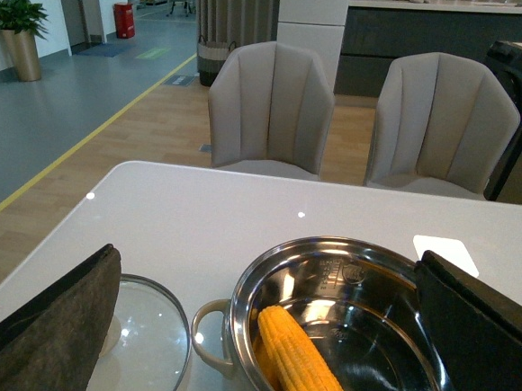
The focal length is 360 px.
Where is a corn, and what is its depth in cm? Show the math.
Location: (302, 371)
Opposite edges: (276, 370), (313, 345)
Apparent size = √((313 - 276)² + (370 - 345)²) = 45 px
True size ≈ 4.0 cm
Distance = focal length × true size / apparent size = 360 × 4.0 / 45 = 32.0 cm
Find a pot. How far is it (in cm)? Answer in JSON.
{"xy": [348, 288], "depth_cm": 42.9}
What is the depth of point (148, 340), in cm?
46.8
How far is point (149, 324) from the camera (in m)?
0.489
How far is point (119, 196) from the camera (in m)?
0.768
